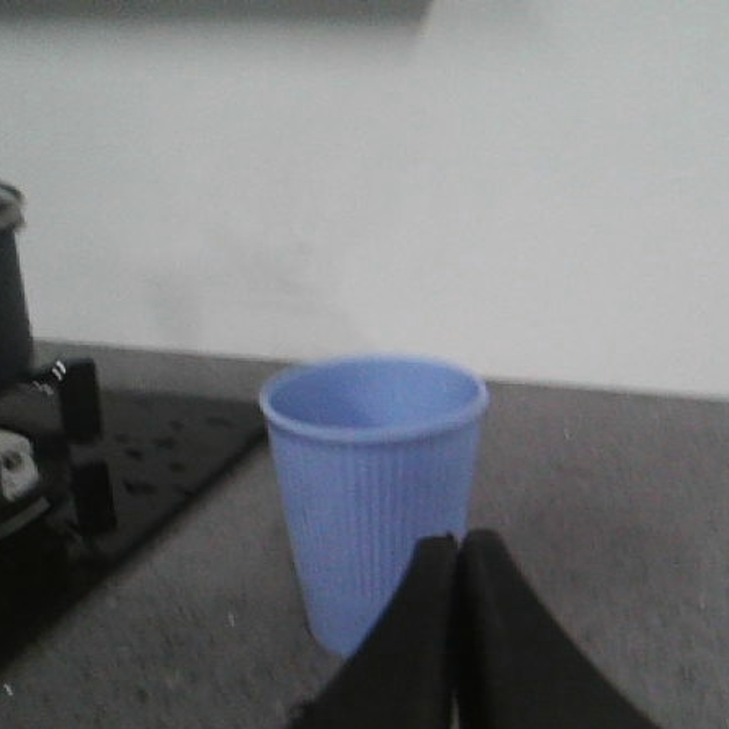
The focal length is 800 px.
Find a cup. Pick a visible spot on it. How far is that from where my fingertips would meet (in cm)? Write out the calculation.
Where the fingertips would meet: at (470, 592), depth ≈ 11.7 cm
Cup: at (348, 458), depth ≈ 25.0 cm
Ahead = object depth - fingertip depth = 25.0 - 11.7 = 13.3 cm
Right of the fingertips ≈ -3.7 cm
Down from the fingertips ≈ -0.6 cm
Distance = √(ahead² + right² + down²) = √(13.3² + (-3.7)² + (-0.6)²) = 13.8 cm
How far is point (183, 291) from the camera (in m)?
0.62
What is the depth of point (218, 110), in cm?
57.4
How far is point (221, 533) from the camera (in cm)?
39.4
